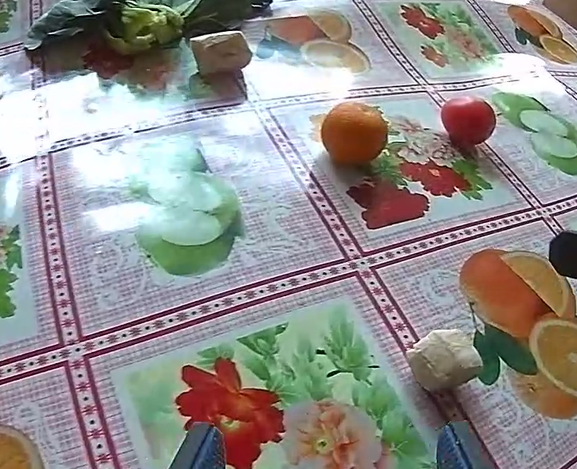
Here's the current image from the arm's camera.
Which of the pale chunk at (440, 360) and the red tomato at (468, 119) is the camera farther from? The red tomato.
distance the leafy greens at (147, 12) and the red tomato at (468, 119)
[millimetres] 208 mm.
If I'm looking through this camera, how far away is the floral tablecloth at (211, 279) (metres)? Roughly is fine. 0.20 m.
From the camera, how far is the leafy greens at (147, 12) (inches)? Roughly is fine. 11 in.
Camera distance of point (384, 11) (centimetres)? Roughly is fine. 37 cm.
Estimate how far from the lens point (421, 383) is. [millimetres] 170 mm.
